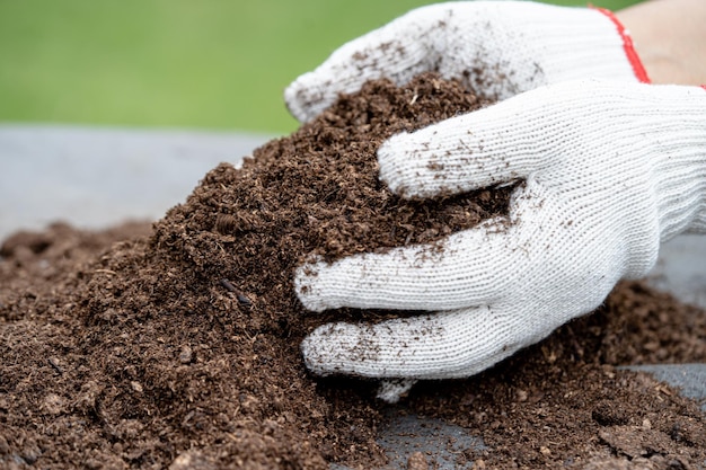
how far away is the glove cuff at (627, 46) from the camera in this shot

~45.0 centimeters

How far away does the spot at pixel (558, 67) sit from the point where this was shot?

~43.8 centimeters

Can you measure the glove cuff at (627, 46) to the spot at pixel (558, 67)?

~3.4 centimeters

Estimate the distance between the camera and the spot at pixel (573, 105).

~38.1 centimeters

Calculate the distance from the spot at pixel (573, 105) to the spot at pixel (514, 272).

~6.2 centimeters

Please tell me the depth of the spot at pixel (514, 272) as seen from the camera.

~37.1 centimeters

